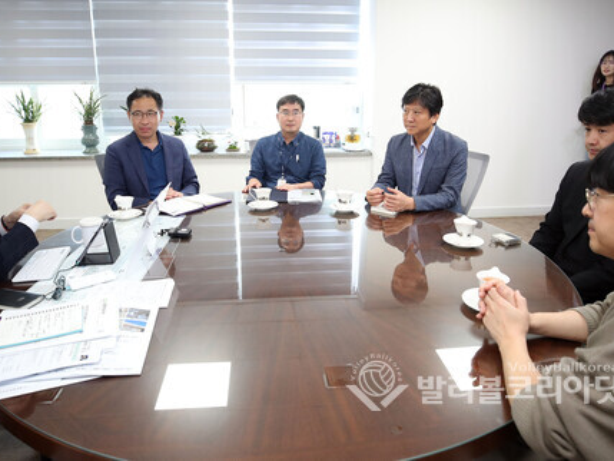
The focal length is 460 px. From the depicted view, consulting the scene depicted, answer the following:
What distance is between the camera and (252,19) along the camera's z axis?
4172 mm

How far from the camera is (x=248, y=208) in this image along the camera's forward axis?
232 cm

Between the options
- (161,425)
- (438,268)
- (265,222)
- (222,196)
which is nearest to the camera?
(161,425)

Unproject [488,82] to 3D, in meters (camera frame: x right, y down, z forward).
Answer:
(1.73, -1.42, 4.52)

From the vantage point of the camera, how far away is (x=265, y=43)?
14.0 ft

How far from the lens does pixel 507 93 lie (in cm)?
459

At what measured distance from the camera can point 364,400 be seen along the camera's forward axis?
85 centimetres

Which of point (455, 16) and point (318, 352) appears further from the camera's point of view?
point (455, 16)

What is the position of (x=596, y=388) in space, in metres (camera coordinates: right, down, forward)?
(0.48, 0.26, 0.80)

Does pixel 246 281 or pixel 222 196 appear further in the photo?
pixel 222 196

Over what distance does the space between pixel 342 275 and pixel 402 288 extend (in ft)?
0.63

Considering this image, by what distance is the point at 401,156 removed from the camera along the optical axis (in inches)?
106

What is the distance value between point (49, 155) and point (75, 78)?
76cm

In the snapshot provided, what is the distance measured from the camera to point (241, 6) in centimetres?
413

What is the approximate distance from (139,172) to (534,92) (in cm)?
388

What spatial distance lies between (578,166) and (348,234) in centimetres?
97

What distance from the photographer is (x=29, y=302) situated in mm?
1183

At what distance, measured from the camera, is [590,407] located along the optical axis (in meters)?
0.79

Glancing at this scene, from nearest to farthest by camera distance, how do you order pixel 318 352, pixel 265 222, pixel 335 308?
pixel 318 352
pixel 335 308
pixel 265 222

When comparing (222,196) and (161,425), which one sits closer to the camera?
(161,425)

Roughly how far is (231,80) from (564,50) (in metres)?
3.20

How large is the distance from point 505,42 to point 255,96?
7.92ft

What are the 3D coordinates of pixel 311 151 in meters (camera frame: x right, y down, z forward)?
(0.02, -0.56, 3.20)
